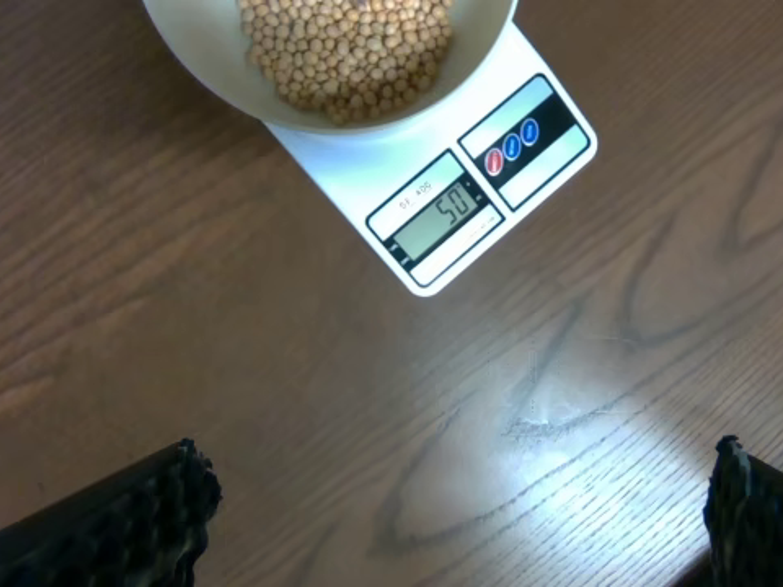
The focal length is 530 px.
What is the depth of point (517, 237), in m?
0.343
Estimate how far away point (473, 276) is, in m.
0.341
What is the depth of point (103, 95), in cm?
31.2
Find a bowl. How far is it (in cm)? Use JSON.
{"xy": [206, 30], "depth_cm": 25.2}
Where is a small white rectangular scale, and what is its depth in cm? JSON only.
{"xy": [437, 181], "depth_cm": 31.7}
